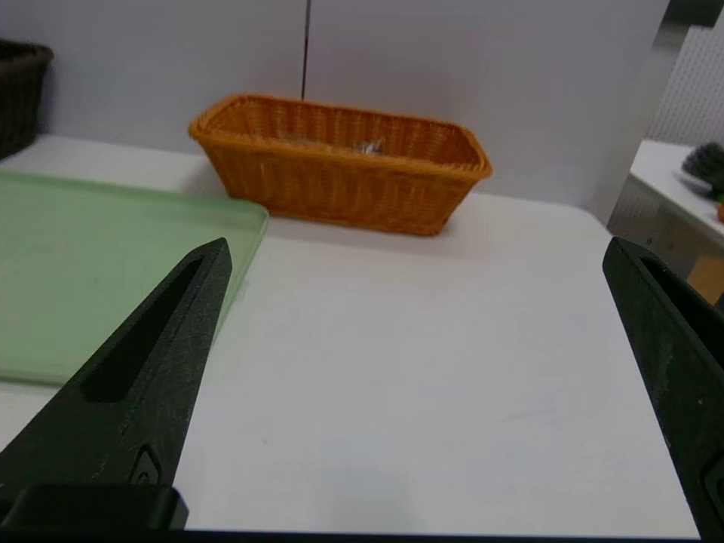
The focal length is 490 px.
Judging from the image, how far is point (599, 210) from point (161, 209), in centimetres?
I'd say 56.0 cm.
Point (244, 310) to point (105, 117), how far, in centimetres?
Straight line: 42.5 cm.
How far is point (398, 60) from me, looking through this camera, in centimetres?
I'd estimate 58.7 cm.
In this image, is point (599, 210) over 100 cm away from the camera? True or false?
False
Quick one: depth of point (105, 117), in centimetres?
That's 63.2 cm.
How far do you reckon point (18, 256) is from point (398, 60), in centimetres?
44.3 cm or so.
